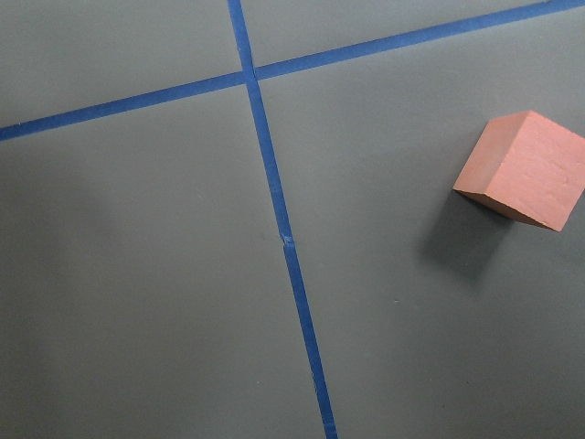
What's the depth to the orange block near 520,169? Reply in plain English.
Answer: Roughly 28.2 centimeters.
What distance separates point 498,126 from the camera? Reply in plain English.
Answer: Depth: 31.3 centimeters.
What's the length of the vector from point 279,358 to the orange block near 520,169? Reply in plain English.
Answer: ~23.5 centimeters
